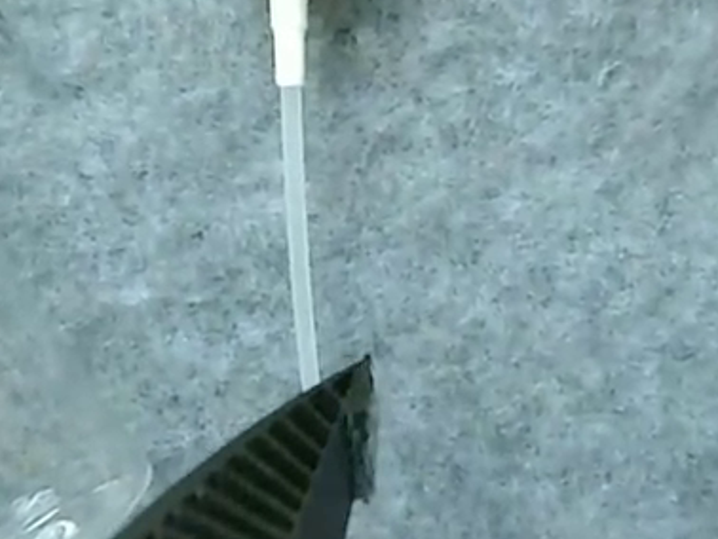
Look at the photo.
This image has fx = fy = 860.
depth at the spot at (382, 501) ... 14.9 cm
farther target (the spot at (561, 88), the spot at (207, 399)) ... the spot at (207, 399)
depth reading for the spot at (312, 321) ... 14.2 cm
